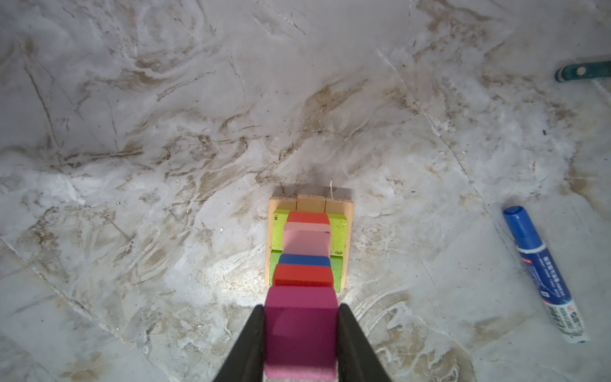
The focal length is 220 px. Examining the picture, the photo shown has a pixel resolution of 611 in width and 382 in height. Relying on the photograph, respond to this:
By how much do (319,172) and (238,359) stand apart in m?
0.154

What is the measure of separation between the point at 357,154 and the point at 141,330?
277mm

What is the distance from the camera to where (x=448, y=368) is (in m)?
0.224

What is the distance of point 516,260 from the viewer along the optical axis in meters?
0.208

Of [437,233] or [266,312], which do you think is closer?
[266,312]

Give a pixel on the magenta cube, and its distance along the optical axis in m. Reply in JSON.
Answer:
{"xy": [300, 332], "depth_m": 0.085}

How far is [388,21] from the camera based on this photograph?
18.4 centimetres

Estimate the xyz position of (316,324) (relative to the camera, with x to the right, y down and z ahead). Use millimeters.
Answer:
(4, 49, 86)

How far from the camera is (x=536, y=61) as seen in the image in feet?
0.610

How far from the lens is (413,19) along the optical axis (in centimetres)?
18.4

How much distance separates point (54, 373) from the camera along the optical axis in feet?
0.777

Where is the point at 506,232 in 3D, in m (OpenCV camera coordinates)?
(0.184, 0.035, 0.205)

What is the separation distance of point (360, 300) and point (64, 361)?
1.068ft

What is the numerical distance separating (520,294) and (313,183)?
22.0cm

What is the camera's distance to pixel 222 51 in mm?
190

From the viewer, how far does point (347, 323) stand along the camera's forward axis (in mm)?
81

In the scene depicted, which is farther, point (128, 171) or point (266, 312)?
point (128, 171)

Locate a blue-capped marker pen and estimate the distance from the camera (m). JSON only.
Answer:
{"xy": [542, 271], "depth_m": 0.191}
